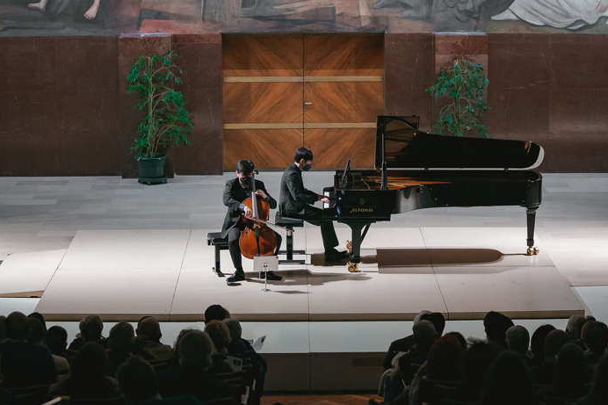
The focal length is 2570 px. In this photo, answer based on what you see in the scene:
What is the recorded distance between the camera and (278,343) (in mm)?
18488

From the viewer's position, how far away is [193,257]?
2264 cm

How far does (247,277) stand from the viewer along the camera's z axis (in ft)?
69.8

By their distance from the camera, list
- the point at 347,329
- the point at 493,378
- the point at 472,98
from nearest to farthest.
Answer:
the point at 493,378 < the point at 347,329 < the point at 472,98

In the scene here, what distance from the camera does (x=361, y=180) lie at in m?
22.8

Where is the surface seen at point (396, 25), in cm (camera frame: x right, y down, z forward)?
(124, -236, 3430)

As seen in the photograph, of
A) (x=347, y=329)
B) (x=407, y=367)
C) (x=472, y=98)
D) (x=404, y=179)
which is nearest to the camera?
(x=407, y=367)

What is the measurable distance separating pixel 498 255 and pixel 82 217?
22.0 ft

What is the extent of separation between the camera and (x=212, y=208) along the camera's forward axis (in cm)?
2938

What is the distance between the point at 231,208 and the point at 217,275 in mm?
924

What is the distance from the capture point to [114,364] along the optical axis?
12.5 m

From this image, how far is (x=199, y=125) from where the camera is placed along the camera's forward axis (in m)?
34.6

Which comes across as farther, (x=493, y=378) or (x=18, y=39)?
(x=18, y=39)

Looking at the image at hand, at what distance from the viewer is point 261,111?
116ft

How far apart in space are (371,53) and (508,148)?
39.3 ft

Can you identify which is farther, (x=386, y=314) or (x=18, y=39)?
(x=18, y=39)

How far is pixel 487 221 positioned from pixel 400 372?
13.9 metres

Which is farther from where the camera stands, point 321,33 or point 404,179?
point 321,33

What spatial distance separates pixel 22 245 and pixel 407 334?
22.4 feet

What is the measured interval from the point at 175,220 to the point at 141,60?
5.95 metres

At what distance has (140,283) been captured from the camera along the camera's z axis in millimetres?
21146

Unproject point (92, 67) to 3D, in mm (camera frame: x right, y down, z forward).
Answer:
(-2829, -1812, 34346)

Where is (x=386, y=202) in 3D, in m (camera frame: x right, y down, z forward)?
(0.69, 0.00, 21.47)
